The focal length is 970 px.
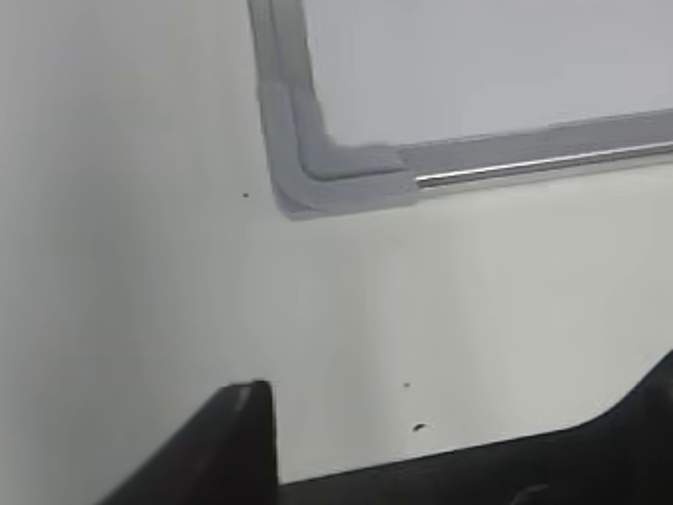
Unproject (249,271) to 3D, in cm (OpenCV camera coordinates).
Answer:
(-2.9, 0.6, 33.7)

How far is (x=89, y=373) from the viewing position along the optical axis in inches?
13.11

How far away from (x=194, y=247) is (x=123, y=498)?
247 millimetres

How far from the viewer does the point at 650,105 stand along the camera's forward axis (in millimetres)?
339

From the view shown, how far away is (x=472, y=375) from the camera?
1.087 ft

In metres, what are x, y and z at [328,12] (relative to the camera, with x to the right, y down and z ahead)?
(-0.003, -0.086, 0.345)

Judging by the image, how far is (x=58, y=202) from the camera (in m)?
0.342

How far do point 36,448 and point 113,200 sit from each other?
0.084 metres

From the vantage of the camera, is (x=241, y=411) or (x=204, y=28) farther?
(x=204, y=28)

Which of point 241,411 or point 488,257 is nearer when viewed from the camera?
point 241,411

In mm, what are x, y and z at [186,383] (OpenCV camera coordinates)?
(-49, 43, 332)

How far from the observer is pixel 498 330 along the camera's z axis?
33.3 cm

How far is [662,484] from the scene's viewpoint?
4.23 inches

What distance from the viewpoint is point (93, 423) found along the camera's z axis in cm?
33.1

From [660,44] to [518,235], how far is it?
88 millimetres

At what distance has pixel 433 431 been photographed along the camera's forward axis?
329mm

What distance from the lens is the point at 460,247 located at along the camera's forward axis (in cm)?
33.8

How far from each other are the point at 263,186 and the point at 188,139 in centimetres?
3.1

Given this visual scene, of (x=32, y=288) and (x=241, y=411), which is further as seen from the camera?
(x=32, y=288)

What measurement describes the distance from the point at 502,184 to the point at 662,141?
59 mm

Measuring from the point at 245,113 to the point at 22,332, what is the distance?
0.104 m
